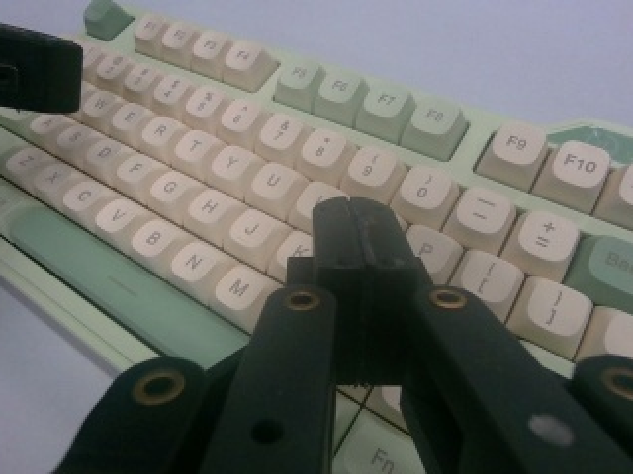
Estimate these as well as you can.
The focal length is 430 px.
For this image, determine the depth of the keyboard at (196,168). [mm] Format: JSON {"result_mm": 159}
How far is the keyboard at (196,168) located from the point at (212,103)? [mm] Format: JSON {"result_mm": 29}
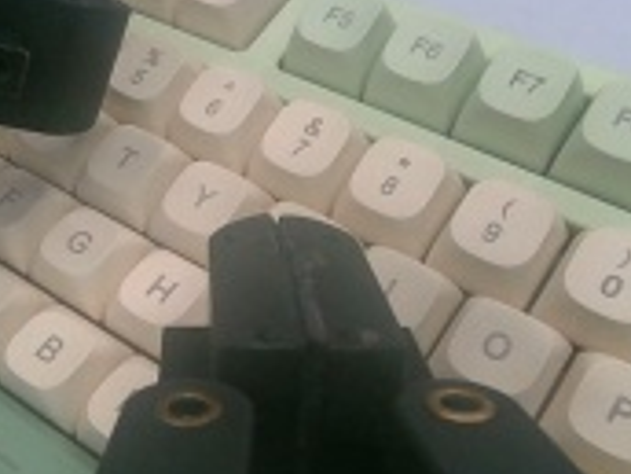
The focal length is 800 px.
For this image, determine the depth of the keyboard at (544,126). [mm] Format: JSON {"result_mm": 142}
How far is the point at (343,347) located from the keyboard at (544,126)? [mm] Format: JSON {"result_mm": 87}
